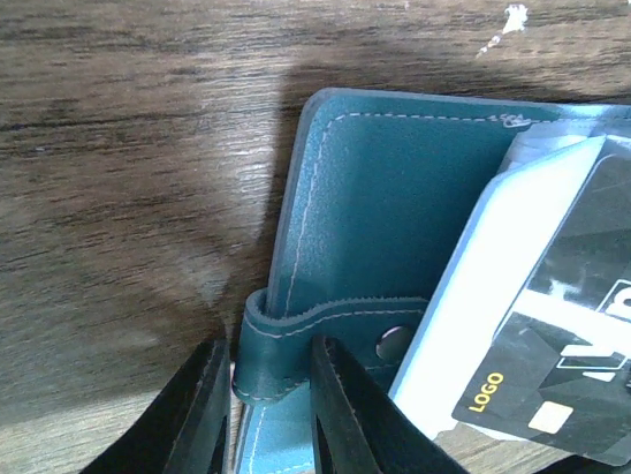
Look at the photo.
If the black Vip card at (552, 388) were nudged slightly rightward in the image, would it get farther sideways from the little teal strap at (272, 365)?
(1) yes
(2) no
(1) yes
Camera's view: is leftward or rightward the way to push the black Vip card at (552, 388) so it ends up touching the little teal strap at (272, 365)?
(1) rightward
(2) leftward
(2) leftward
